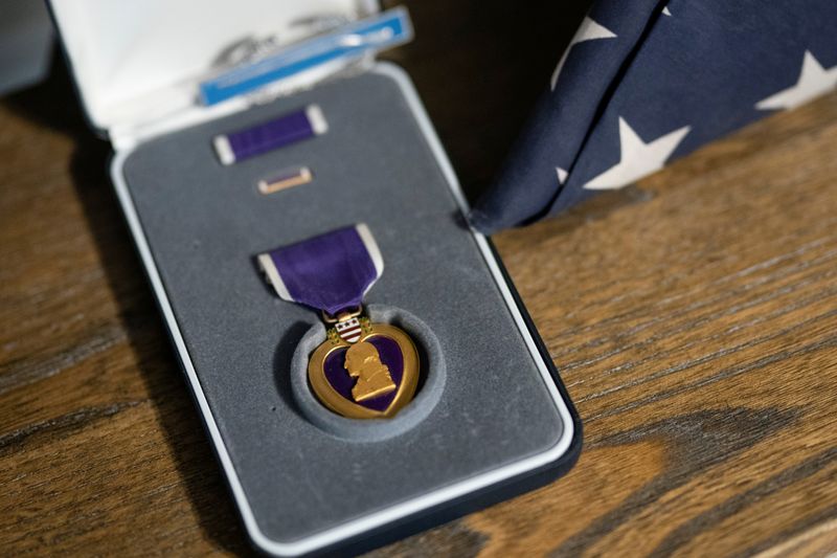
Question: Camera distance of the purple ribbon at [325, 269]?
Options: 1635 mm | 455 mm | 863 mm | 240 mm
Answer: 455 mm

Question: What distance is the gold profile bust from the camera at?
Options: 432 mm | 1249 mm | 254 mm | 735 mm
Answer: 432 mm

Question: Please verify whether the lens is less than 300 mm from the gray foam insert.
Options: Yes | No
Answer: No

Question: Estimate depth: the white star on flag at [637, 157].
Options: 97 mm | 466 mm | 213 mm | 44 mm
Answer: 466 mm

Question: Give me the depth of the purple heart medal.
Options: 216 mm | 442 mm
Answer: 442 mm

Question: Report the depth value at the point at [338, 105].
Options: 112 mm | 53 mm | 501 mm | 237 mm
Answer: 501 mm

Question: I'm wondering how far the gold profile bust at [367, 372] is from the gray foam insert at [271, 330].
Options: 115 mm | 64 mm | 35 mm
Answer: 35 mm

